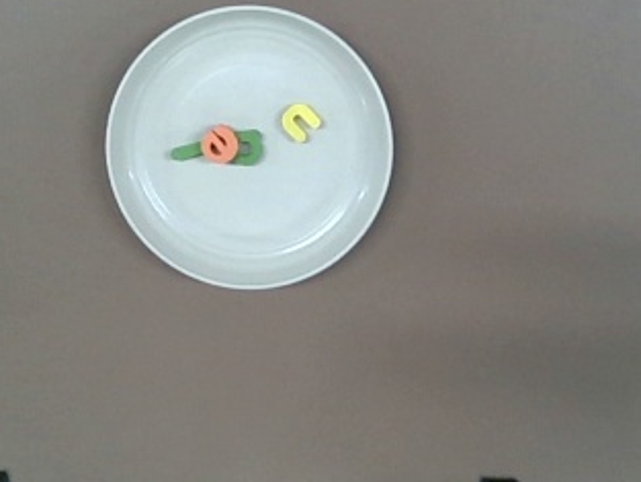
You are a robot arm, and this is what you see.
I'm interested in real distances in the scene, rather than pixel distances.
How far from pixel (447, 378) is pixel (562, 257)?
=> 125 millimetres
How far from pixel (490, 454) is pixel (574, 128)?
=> 257 millimetres
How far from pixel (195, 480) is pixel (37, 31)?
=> 361 millimetres
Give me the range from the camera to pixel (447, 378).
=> 609 millimetres
